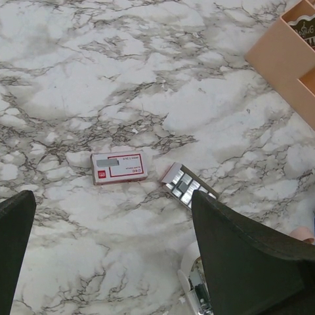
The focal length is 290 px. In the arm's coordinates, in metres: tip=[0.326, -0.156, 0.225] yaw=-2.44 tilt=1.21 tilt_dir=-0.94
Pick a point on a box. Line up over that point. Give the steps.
Box: pixel (119, 167)
Spot straight below the gripper: (87, 232)
Offset right in the image ~ 0.035 m
Offset up in the image ~ 0.077 m
Image right, in the arm's axes = (cos(yaw), sin(yaw)) = (cos(-2.44), sin(-2.44)) = (-0.764, -0.645)
Image up, in the arm's axes = (-sin(yaw), cos(yaw)) = (0.645, -0.764)
Move = offset right * image right + offset up * image up = 0.035 * (-0.764, -0.645) + 0.077 * (0.645, -0.764) = (0.023, -0.081) m
New position = tip + move = (0.326, -0.156) + (0.023, -0.081) = (0.349, -0.237) m
Length of the move = sqrt(0.023**2 + (-0.081)**2) = 0.084 m
Lined up before moving (within 0.02 m)? 0.084 >= 0.02, so no
